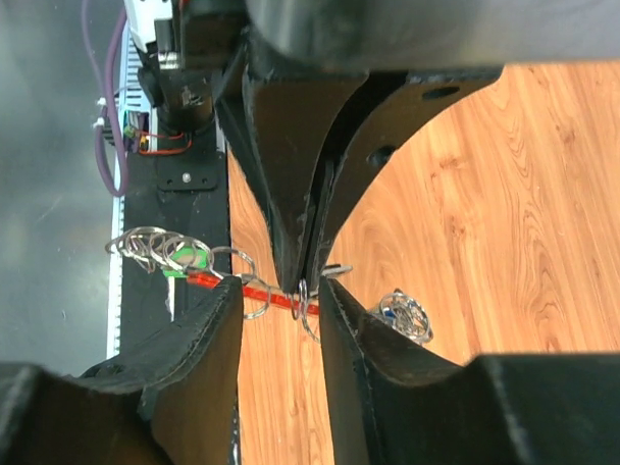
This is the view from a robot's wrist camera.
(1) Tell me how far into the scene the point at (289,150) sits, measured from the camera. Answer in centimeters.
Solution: 10.5cm
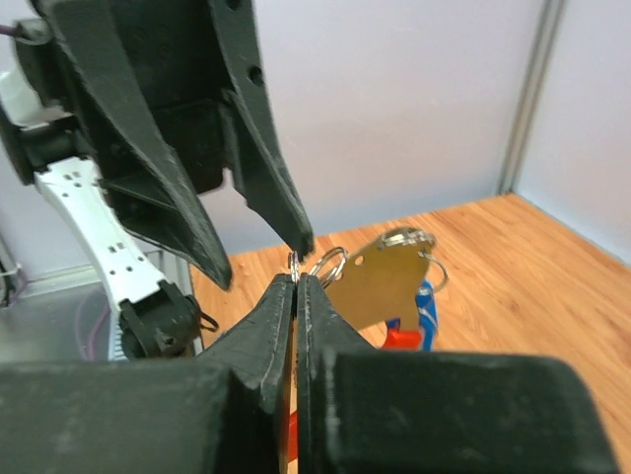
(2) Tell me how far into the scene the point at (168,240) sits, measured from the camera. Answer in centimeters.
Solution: 18.7cm
